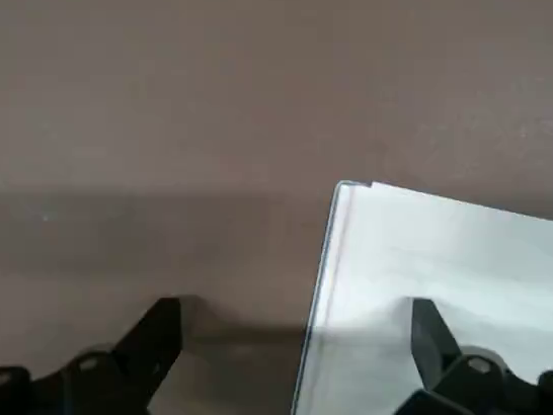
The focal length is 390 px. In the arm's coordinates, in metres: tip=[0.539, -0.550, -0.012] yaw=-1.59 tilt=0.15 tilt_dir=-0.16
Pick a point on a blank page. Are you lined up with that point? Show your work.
Blank page: at (541, 293)
Going straight down, the gripper lands at: (298, 304)
Error right in the picture ≈ 0.088 m
Error up in the picture ≈ 0.010 m
Picture right, in the arm's axes = (cos(yaw), sin(yaw)) = (cos(-1.59), sin(-1.59)) = (-0.019, -1.000)
Picture up, in the arm's axes = (-sin(yaw), cos(yaw)) = (1.000, -0.019)
Move = error right × picture right + error up × picture up = 0.088 × (-0.019, -1.000) + 0.010 × (1.000, -0.019) = (0.008, -0.088) m
Goal = tip + move = (0.539, -0.550) + (0.008, -0.088) = (0.547, -0.638) m
Distance to move = √(0.008² + (-0.088)²) = 0.088 m
Lined up (within 0.02 m)? 0.088 ≥ 0.02, so no
